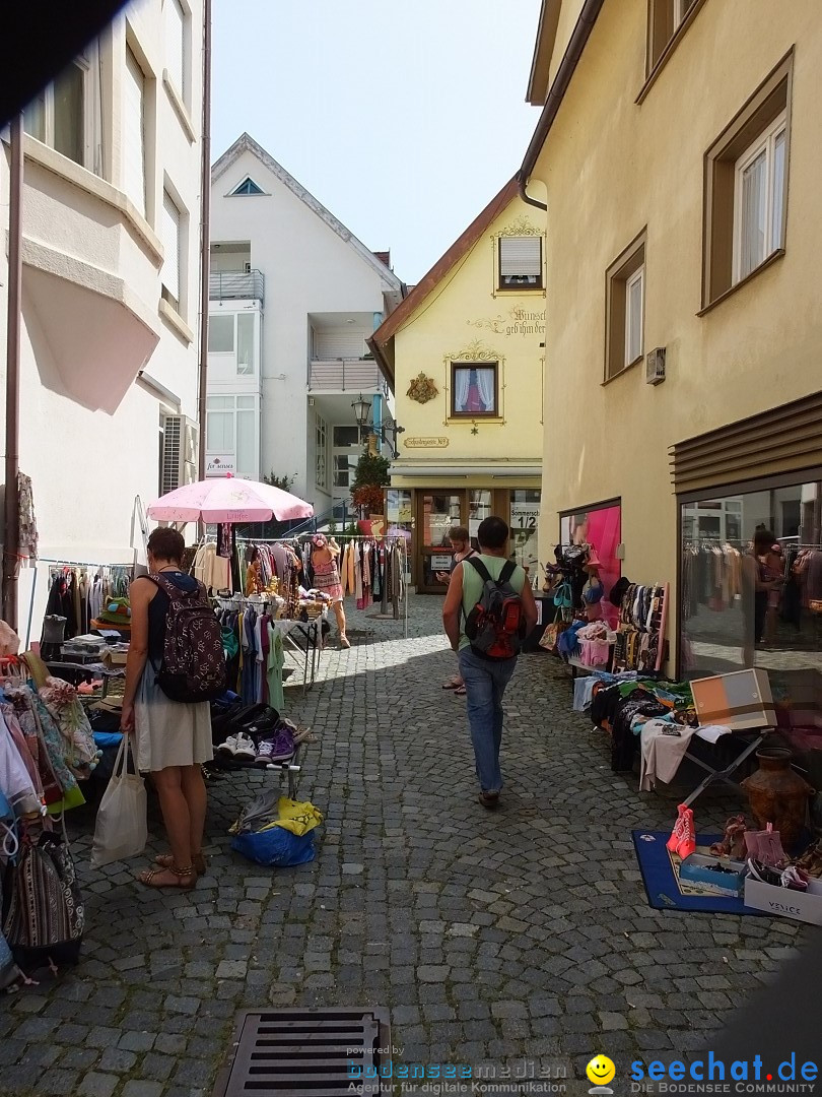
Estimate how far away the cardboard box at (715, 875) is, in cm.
407.8
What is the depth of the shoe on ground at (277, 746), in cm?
497.7
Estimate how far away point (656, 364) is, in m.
7.336
